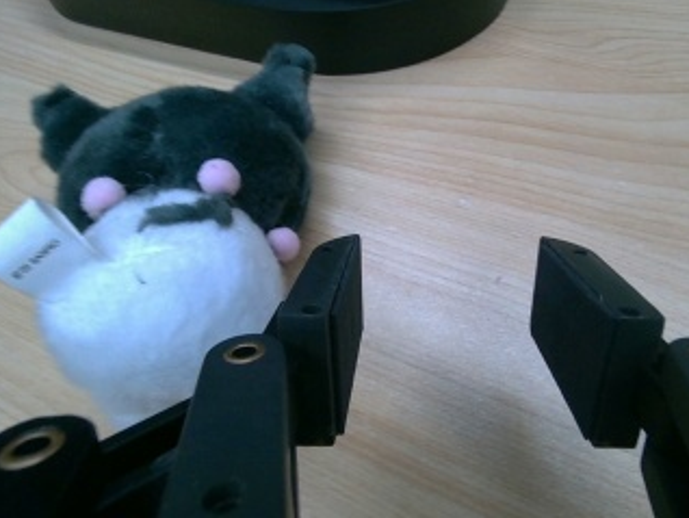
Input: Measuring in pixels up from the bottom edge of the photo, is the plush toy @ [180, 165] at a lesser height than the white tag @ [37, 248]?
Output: No.
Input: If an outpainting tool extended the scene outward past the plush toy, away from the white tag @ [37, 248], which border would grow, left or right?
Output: Right.
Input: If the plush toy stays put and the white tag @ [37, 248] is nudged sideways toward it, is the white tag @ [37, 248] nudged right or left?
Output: Right.
